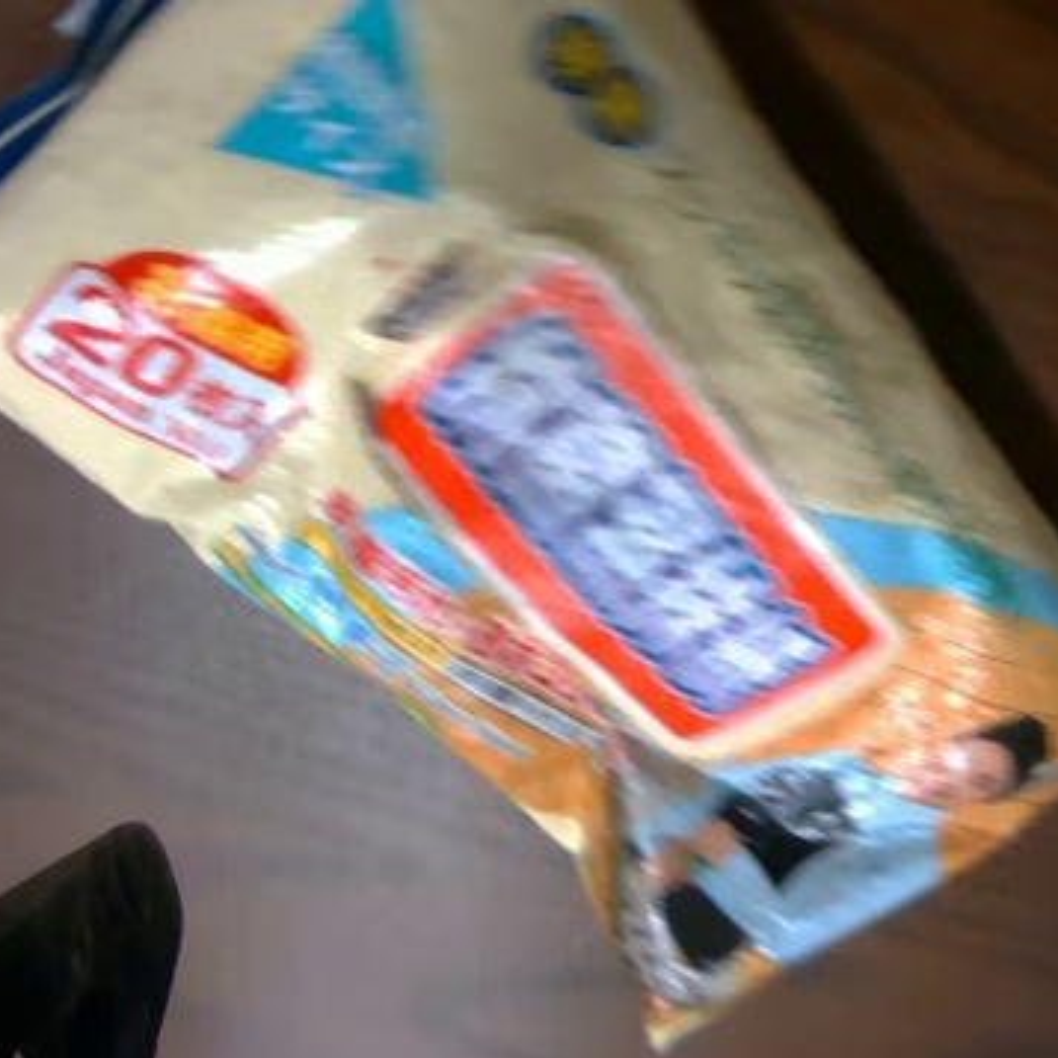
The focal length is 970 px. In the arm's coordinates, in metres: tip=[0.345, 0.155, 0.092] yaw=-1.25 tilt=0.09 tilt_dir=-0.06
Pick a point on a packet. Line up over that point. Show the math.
Packet: pixel (380, 265)
Spot straight below the gripper: (619, 602)
Gap right in the picture ≈ -0.034 m
Gap up in the picture ≈ 0.053 m
Picture right, in the arm's axes = (cos(yaw), sin(yaw)) = (cos(-1.25), sin(-1.25)) = (0.315, -0.949)
Picture up, in the arm's axes = (-sin(yaw), cos(yaw)) = (0.949, 0.315)
Move = gap right * picture right + gap up * picture up = -0.034 * (0.315, -0.949) + 0.053 * (0.949, 0.315) = (0.040, 0.049) m
New position = tip + move = (0.345, 0.155) + (0.040, 0.049) = (0.385, 0.204) m
Distance to move = sqrt(0.040^2 + 0.049^2) = 0.063 m
Lined up already (within 0.02 m)? 0.063 >= 0.02, so no
